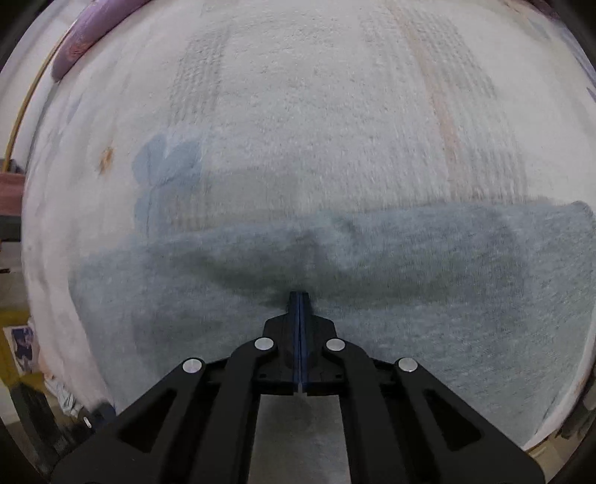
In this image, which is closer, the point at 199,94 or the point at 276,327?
the point at 276,327

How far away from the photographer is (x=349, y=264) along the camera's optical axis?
0.112m

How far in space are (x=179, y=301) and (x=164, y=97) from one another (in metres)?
0.175

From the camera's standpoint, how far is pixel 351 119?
0.391 feet

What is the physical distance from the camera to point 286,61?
0.413ft

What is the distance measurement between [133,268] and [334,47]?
0.220 metres

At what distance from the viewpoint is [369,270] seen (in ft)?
0.360

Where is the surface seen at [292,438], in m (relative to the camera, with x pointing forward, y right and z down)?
(0.112, -0.005, 0.129)

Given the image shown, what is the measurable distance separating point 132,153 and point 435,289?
9.74 inches

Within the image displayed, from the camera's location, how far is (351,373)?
64 mm

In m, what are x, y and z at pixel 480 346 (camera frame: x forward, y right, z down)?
(0.095, 0.107, 0.061)

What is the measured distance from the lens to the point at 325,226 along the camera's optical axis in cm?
11.7

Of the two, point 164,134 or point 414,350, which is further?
point 164,134

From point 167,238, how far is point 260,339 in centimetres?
10.0

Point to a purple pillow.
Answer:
(89,37)

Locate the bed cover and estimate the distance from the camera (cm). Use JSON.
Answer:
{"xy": [298, 93], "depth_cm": 12.5}

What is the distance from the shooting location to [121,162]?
6.09 inches

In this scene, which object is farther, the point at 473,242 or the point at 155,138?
the point at 155,138

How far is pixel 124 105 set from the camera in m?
0.162
